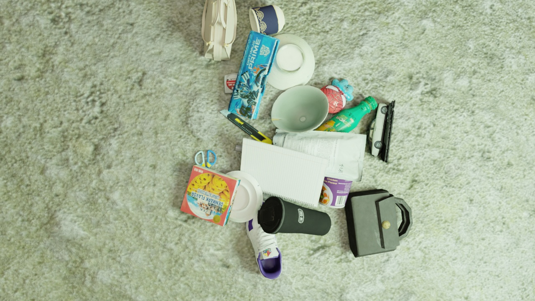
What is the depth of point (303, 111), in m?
1.130
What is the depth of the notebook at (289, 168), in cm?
111.3
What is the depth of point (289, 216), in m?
1.078
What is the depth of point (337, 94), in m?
1.155
